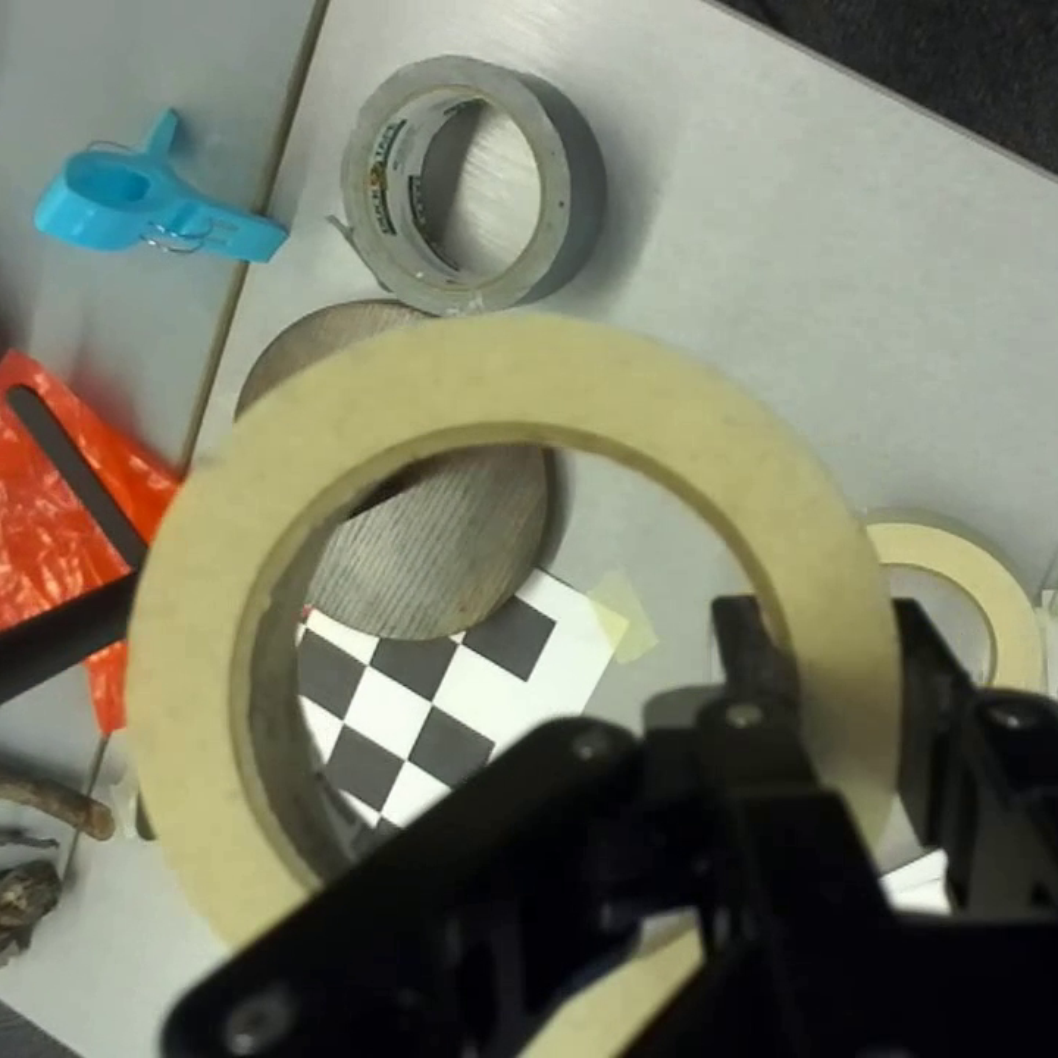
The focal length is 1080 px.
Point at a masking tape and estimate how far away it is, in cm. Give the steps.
Position in the image: (911, 545)
Opposite edges: (903, 521), (1044, 677)
Span in the image = √((1044 - 903)² + (677 - 521)²) = 210 px
Real span ≈ 8.8 cm
Distance from the camera = focal length · real span / span in the image = 1080 · 8.8 / 210 = 45.3 cm
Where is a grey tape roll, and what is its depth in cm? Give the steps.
Position in the image: (448, 83)
Opposite edges: (346, 151), (596, 232)
Span in the image = √((596 - 346)² + (232 - 151)²) = 263 px
Real span ≈ 11.1 cm
Distance from the camera = focal length · real span / span in the image = 1080 · 11.1 / 263 = 45.6 cm
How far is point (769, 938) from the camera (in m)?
0.085
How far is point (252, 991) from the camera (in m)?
0.086
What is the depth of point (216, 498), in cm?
14.9
